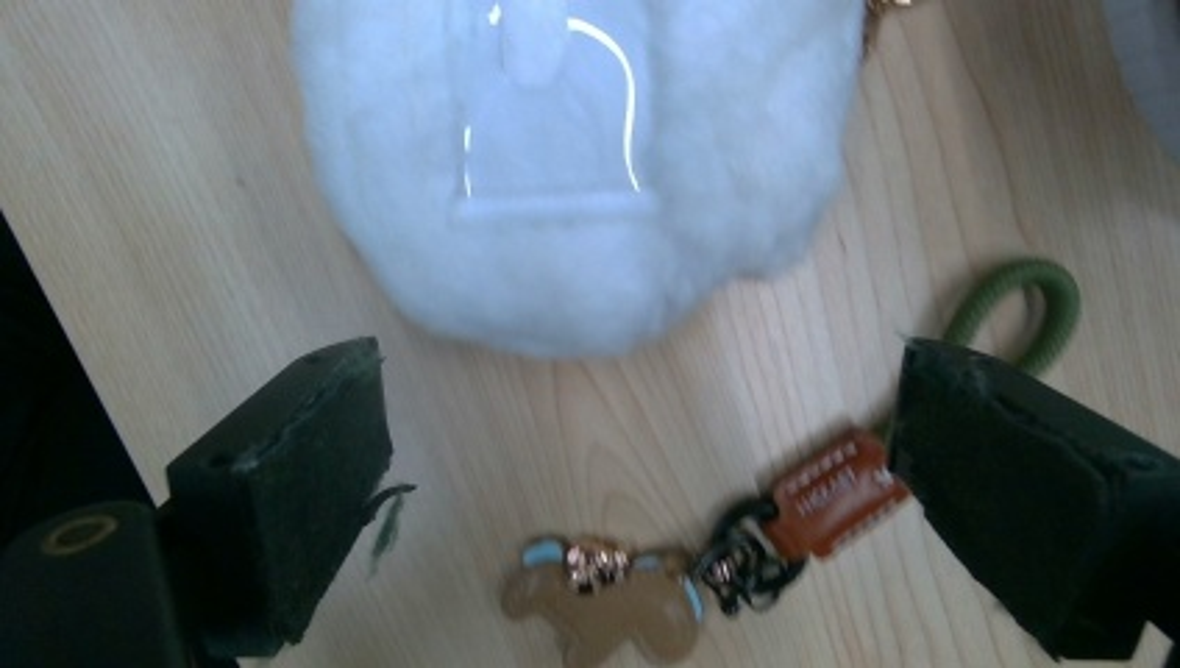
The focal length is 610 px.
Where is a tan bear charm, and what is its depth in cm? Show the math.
Pixel: (613, 597)
Edge pixels: (502, 603), (699, 603)
Size in the image = 699 - 502 = 197 px
Physical size ≈ 5.9 cm
Depth = focal length · physical size / size in the image = 610 · 5.9 / 197 = 18.3 cm
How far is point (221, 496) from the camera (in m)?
0.060
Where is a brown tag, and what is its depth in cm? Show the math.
Pixel: (839, 494)
Edge pixels: (807, 463), (854, 535)
Size in the image = √((854 - 807)² + (535 - 463)²) = 86 px
Physical size ≈ 2.3 cm
Depth = focal length · physical size / size in the image = 610 · 2.3 / 86 = 16.3 cm
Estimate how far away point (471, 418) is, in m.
0.170
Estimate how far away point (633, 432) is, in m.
0.171
